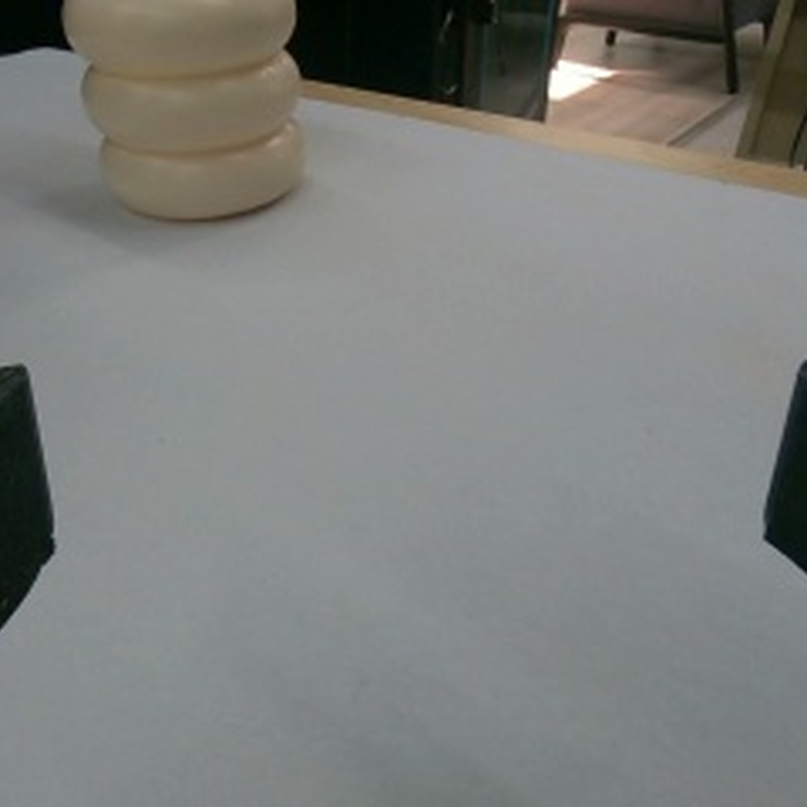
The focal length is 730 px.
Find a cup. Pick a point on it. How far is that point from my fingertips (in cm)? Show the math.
Where the fingertips would meet: pixel (413, 445), depth: about 11.2 cm
Cup: pixel (193, 109), depth: about 31.5 cm
Forward = object depth - fingertip depth = 31.5 - 11.2 = 20.3 cm
Right of the fingertips: about -7.9 cm
Down from the fingertips: about -13.3 cm
Distance = sqrt(forward^2 + right^2 + down^2) = sqrt(20.3^2 + (-7.9)^2 + (-13.3)^2) = 25.5 cm
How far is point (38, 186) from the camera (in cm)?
39.0
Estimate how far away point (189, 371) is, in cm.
25.1
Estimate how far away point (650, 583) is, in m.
0.173
